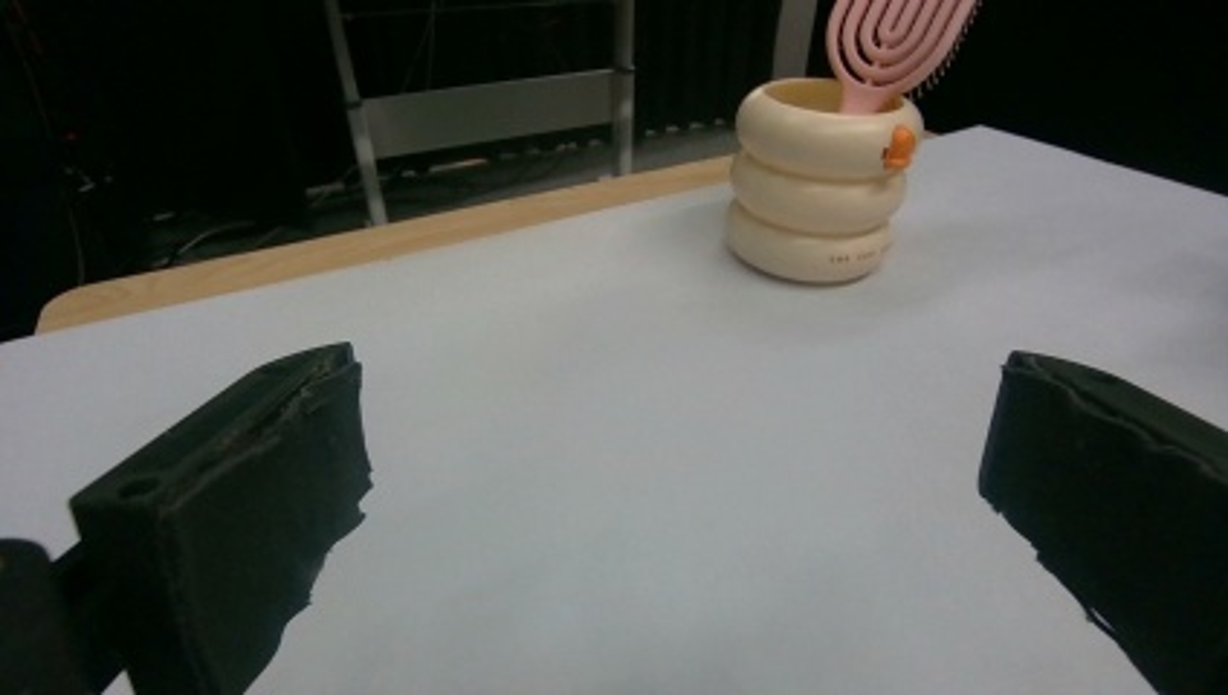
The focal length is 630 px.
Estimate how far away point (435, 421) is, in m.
0.280
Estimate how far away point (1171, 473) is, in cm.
6.2
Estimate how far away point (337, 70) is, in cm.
148.2
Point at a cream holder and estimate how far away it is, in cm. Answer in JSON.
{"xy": [821, 163], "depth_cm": 33.3}
